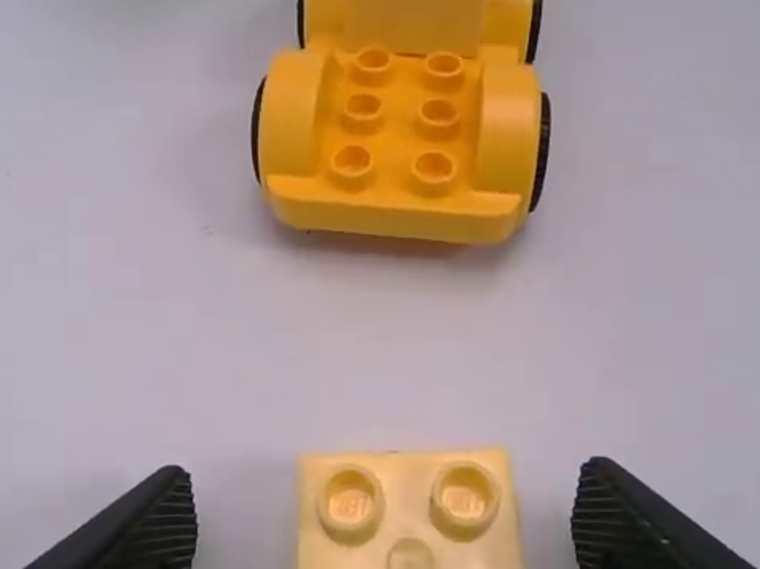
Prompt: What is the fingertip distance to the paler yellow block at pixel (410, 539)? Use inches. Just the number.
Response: 0.4

